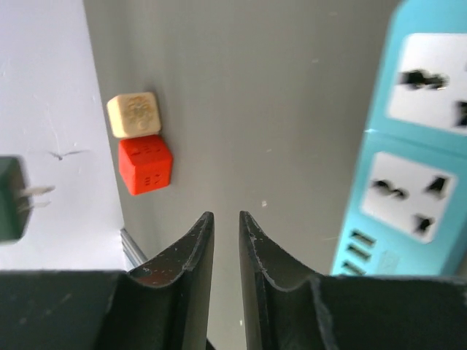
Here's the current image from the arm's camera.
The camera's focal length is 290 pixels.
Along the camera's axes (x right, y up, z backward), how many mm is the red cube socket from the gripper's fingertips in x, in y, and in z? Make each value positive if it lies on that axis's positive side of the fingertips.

-118, 48, -244

